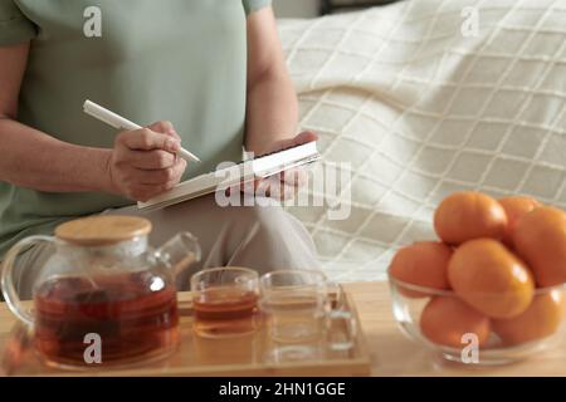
The distance between the lens and the tangerine seen at (491, 278) is 3.8 feet.
The distance between the lens and the light gray pant is 5.0 feet.
The distance between the lens and the glass tea cup seen at (305, 314) is 4.2 feet.
The distance between the lens and the white pen is 4.8 feet.
